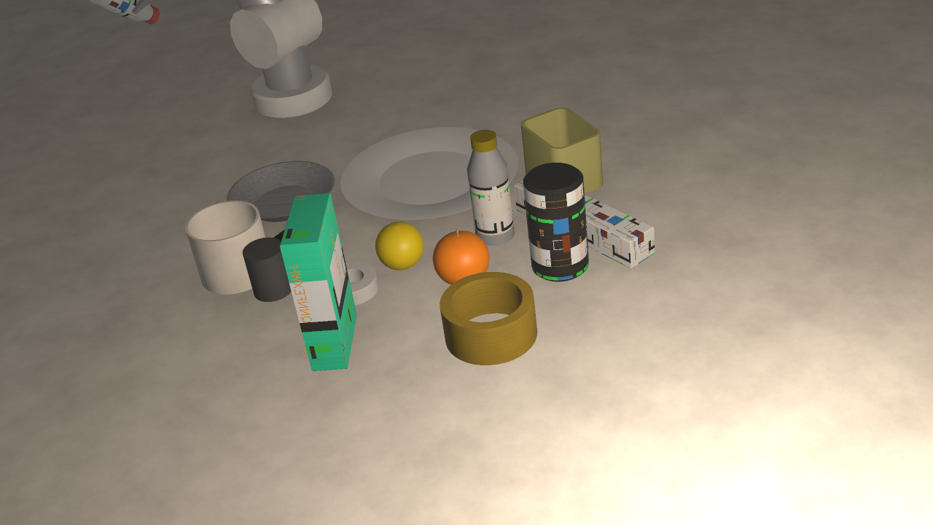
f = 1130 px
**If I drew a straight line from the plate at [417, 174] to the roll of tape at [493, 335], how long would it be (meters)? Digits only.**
0.41

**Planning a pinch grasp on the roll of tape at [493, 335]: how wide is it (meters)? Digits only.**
0.10

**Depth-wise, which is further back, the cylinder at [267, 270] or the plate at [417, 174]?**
plate

